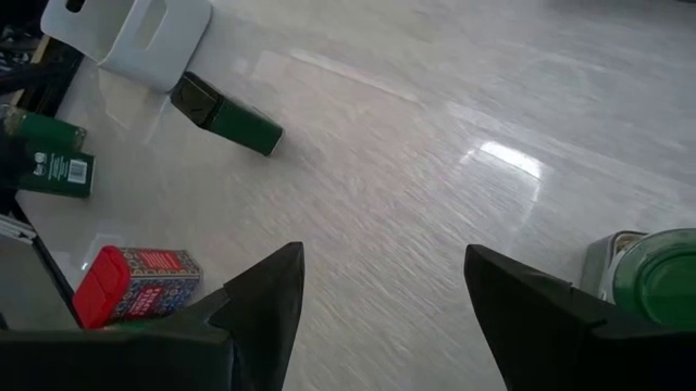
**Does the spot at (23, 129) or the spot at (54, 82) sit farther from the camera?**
the spot at (54, 82)

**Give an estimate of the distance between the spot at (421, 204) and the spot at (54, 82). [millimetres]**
635 millimeters

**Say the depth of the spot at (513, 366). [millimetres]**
82 millimeters

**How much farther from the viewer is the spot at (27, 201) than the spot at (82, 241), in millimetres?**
101 millimeters

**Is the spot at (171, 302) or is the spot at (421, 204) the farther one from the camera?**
the spot at (171, 302)

